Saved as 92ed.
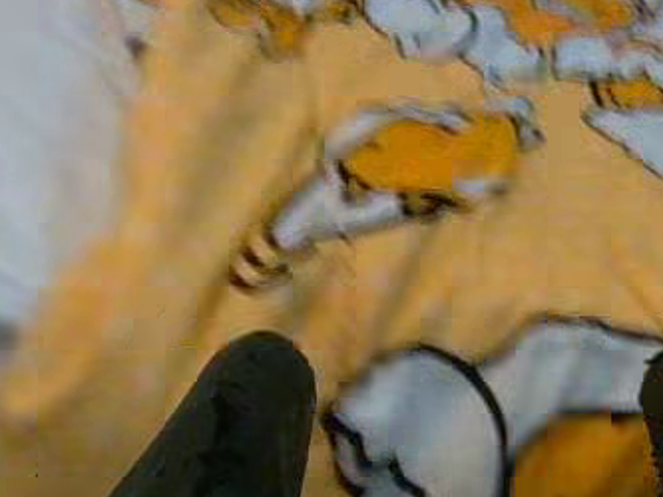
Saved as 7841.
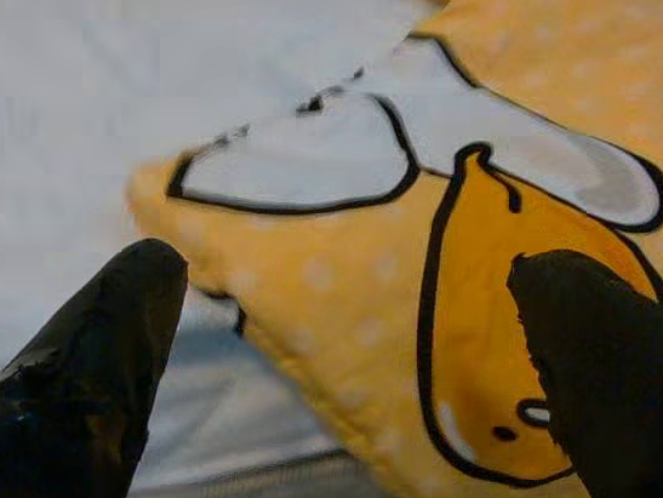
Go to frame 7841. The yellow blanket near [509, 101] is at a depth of 26.2 cm.
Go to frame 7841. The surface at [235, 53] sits 29.6 cm from the camera.
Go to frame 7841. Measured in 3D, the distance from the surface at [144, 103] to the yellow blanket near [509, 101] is 19.8 cm.
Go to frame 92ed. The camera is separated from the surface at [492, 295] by 39.9 cm.
